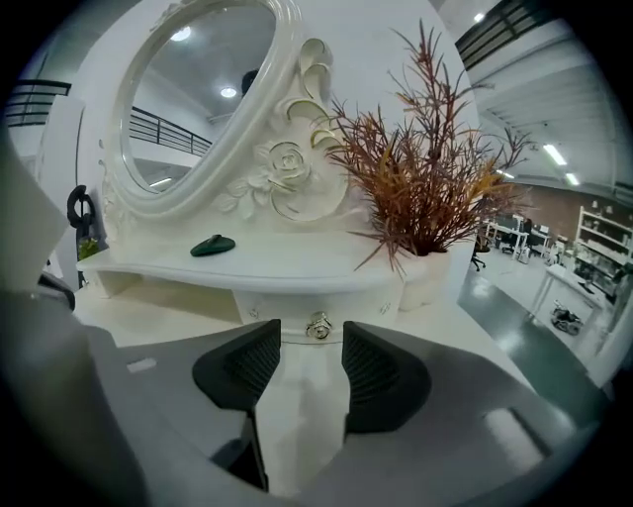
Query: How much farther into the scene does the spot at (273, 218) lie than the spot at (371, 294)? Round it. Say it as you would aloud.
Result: nine centimetres
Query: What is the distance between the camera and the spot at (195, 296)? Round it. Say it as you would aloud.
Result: twenty-two centimetres
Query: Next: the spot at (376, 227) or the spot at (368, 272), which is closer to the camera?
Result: the spot at (368, 272)
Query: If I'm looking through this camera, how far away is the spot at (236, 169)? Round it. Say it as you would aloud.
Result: nineteen centimetres
